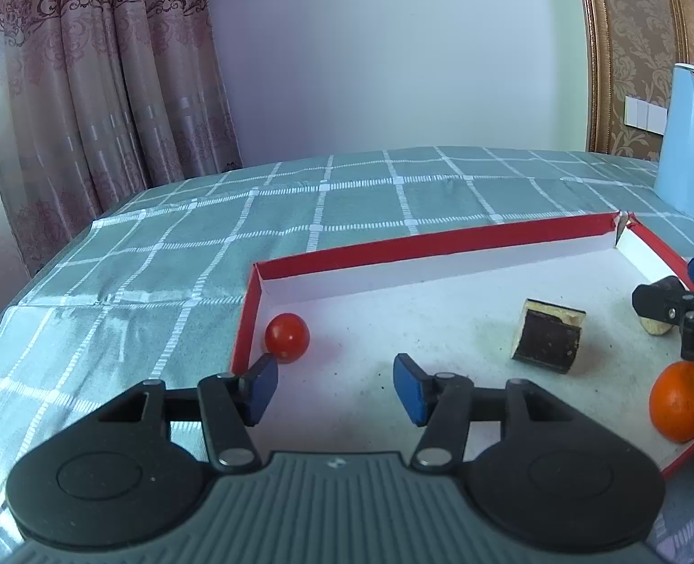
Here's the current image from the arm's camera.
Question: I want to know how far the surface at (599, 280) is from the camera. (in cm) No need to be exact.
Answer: Around 22 cm.

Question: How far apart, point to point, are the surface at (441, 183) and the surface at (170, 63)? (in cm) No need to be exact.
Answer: Around 103 cm.

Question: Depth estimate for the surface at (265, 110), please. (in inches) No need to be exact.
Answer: Around 43 in.

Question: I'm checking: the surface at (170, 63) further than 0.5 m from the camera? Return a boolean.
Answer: True

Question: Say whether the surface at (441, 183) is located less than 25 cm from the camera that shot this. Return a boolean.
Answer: False

